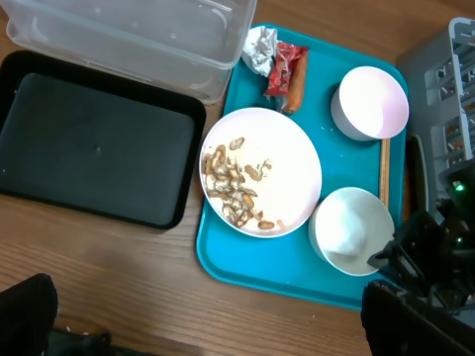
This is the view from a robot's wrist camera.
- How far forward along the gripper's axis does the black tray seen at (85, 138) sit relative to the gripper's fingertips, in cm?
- 35.0cm
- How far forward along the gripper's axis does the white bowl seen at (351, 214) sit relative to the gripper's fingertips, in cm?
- 34.0cm
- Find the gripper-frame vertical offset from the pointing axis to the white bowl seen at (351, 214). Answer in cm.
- down: 18.7cm
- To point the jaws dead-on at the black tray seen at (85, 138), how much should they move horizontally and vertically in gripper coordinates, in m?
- left: 0.172m and down: 0.072m
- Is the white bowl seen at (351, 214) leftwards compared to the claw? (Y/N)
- N
